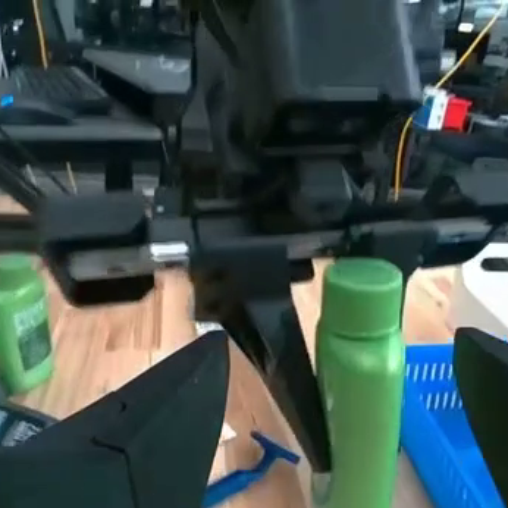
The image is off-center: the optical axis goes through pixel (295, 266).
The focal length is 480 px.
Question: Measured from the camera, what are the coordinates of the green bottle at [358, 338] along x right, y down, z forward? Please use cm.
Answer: [1.5, 2.1, 13.4]

